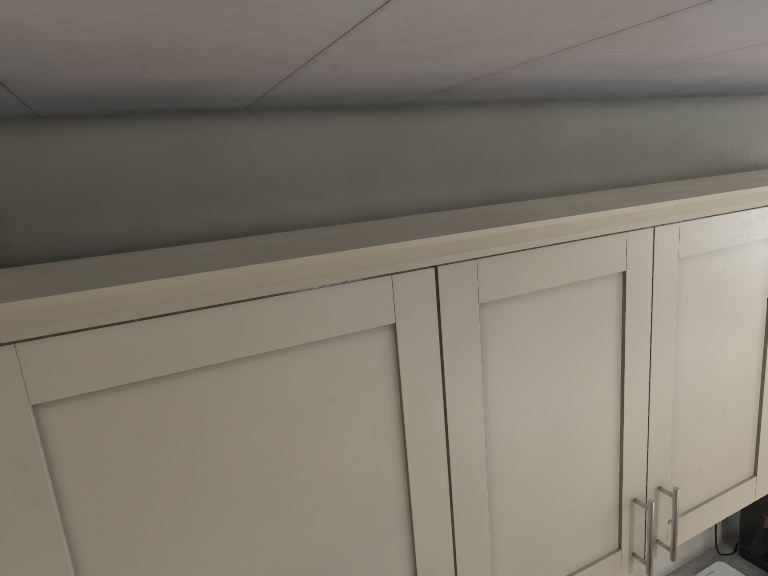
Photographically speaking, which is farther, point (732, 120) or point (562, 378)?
point (732, 120)

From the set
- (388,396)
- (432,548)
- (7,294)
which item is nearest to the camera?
(7,294)

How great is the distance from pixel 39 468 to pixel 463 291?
0.570 m

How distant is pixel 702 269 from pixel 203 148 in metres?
0.983

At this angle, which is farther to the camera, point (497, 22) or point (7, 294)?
point (7, 294)

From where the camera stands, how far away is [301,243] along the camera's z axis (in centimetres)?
76.0

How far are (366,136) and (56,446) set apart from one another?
729mm

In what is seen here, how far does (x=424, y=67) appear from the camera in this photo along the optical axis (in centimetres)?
66.6

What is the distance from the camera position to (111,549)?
0.612m

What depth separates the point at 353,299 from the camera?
0.691 m

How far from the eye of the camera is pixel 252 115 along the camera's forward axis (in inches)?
35.91

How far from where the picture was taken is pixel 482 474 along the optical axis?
0.844 meters

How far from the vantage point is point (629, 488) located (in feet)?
3.361

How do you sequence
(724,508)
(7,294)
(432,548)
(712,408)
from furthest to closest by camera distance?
(724,508) → (712,408) → (432,548) → (7,294)

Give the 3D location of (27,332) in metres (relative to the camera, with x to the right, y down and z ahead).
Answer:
(-0.369, 0.046, 0.531)

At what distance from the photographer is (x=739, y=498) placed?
1219mm

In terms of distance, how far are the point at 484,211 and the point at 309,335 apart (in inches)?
19.70

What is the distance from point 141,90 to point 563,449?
883 mm

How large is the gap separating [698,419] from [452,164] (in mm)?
765

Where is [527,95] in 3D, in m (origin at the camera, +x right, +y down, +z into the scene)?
(0.294, -0.394, 1.048)

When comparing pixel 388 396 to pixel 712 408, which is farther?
pixel 712 408

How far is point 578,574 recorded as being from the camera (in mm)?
997

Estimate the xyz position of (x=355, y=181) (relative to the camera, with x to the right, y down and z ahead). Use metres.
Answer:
(-0.057, -0.212, 1.017)
